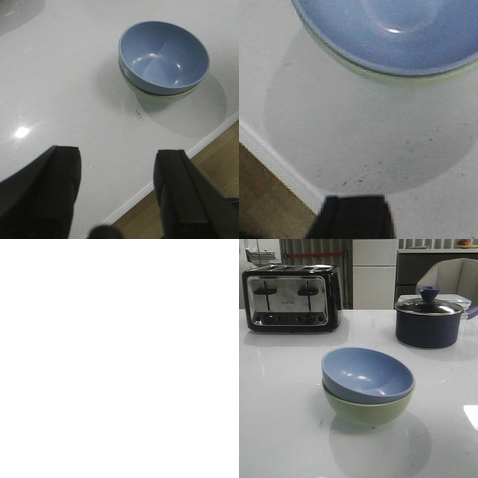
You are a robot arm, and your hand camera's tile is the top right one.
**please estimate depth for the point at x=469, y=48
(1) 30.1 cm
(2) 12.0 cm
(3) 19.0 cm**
1

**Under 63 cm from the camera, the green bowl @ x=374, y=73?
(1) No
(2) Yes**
2

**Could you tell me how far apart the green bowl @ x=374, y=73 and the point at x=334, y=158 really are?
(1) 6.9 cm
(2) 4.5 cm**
1

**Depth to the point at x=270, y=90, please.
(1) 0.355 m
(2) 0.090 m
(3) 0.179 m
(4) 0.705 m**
1

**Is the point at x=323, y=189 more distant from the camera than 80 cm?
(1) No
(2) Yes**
1

